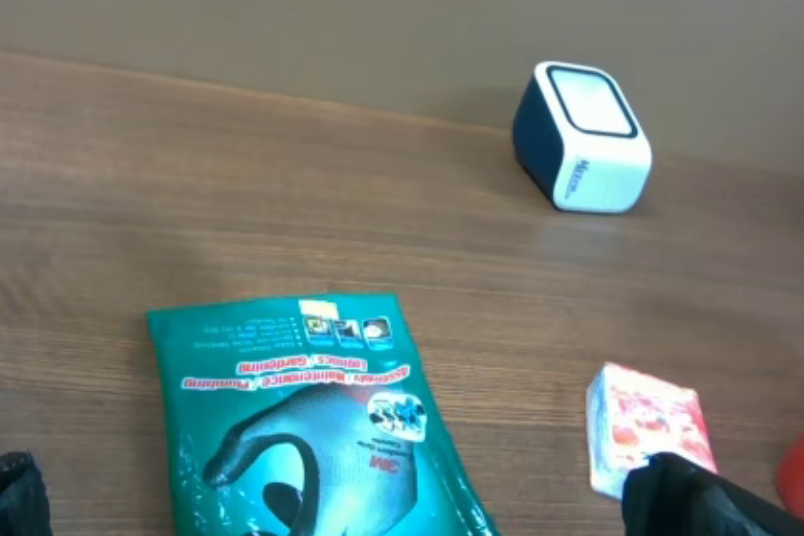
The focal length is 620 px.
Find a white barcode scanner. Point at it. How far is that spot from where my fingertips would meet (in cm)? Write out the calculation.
Where the fingertips would meet: at (342, 486), depth ~ 9.5 cm
White barcode scanner: at (580, 140), depth ~ 50.6 cm
Ahead = object depth - fingertip depth = 50.6 - 9.5 = 41.1 cm
Right of the fingertips ~ 19.0 cm
Down from the fingertips ~ -13.6 cm
Straight-line distance = sqrt(ahead**2 + right**2 + down**2) = sqrt(41.1**2 + 19.0**2 + (-13.6)**2) = 47.3 cm
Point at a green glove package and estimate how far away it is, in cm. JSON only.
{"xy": [330, 513], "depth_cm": 24.5}
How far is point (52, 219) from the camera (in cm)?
38.5
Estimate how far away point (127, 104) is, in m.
0.522
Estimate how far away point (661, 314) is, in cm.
44.0
